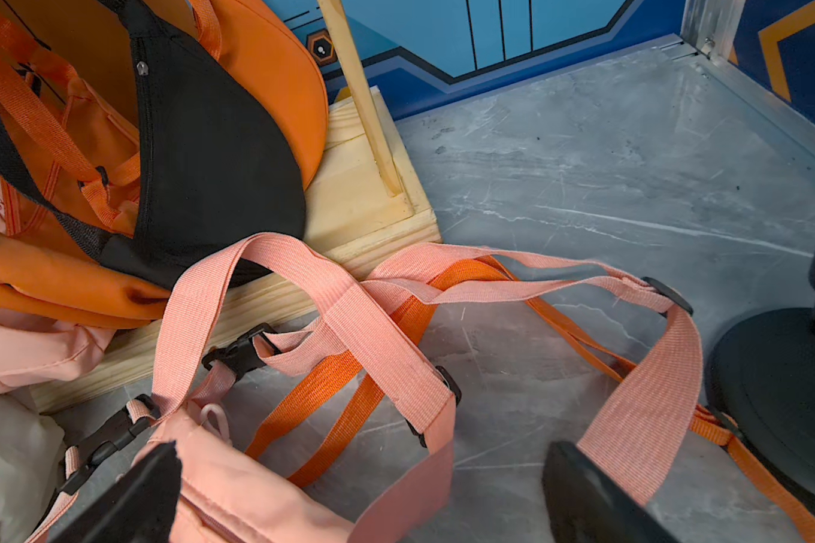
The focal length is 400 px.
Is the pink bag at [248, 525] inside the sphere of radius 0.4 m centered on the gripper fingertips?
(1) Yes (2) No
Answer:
(1) Yes
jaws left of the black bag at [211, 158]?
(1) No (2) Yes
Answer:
(1) No
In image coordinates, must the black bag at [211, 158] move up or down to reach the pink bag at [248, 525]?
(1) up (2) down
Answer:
(2) down
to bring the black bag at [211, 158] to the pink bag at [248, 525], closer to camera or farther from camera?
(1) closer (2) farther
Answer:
(1) closer
